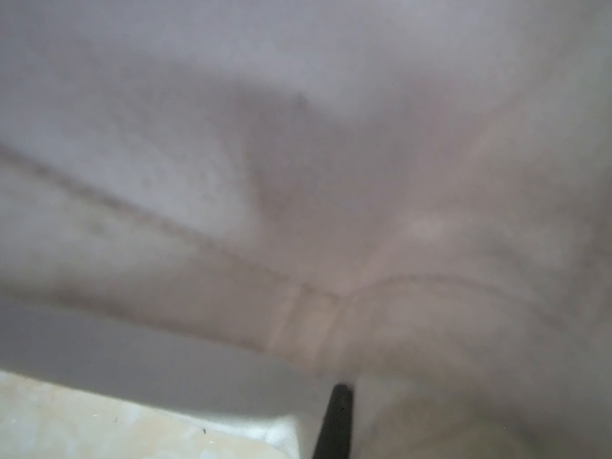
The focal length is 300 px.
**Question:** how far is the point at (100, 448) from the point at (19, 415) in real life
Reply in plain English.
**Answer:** Around 3.9 cm, point to point.

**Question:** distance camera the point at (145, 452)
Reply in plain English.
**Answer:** The depth is 18.1 cm.

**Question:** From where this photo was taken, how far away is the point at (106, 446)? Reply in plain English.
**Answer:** Looks like 17.4 cm.

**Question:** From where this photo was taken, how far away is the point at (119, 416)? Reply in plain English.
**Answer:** Maybe 17.4 cm.

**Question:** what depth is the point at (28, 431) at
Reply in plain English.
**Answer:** Somewhere near 16.2 cm.

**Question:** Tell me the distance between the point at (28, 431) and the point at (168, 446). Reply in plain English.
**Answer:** 6.3 cm

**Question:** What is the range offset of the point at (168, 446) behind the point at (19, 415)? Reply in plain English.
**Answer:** By about 2.5 cm.

